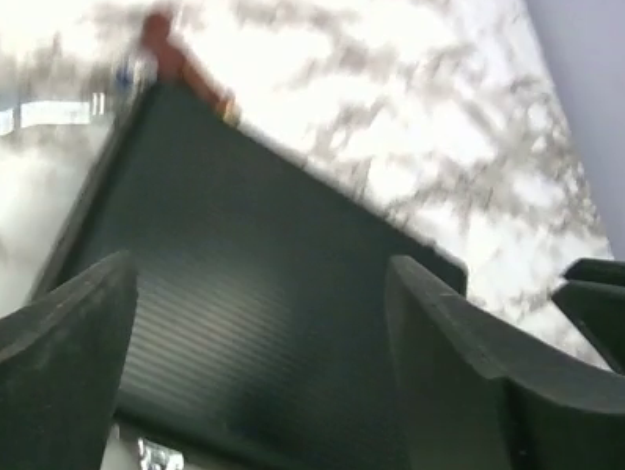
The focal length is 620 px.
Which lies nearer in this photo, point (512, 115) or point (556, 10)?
point (512, 115)

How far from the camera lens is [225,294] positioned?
1.188 ft

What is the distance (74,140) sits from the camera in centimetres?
39.4

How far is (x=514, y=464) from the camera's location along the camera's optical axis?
71 millimetres

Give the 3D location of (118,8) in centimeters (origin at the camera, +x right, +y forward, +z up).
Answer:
(-14.6, 44.6, 17.0)

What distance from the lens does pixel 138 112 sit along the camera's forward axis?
0.359 m

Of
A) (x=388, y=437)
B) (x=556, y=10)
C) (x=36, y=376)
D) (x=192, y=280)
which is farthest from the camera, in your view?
(x=556, y=10)

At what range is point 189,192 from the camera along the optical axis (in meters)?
0.368

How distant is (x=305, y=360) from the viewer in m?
0.383

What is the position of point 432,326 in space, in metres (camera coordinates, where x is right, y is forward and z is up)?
(0.020, 0.107, -0.015)

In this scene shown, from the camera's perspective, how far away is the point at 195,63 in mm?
444

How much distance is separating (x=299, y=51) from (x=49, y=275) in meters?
0.333

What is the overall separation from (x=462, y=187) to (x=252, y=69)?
0.877ft

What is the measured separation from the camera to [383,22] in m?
0.656

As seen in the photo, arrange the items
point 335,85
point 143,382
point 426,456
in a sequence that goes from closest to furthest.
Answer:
point 426,456, point 143,382, point 335,85

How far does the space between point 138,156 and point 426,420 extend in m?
0.277

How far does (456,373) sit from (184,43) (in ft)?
1.432

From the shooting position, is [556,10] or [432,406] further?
[556,10]

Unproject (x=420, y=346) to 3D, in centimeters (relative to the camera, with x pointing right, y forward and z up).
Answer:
(2.0, 11.8, -2.1)

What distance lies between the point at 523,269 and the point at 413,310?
1.942 ft

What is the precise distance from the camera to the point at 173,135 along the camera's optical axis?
370 mm

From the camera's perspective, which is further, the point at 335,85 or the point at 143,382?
the point at 335,85

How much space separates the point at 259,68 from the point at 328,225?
0.173m
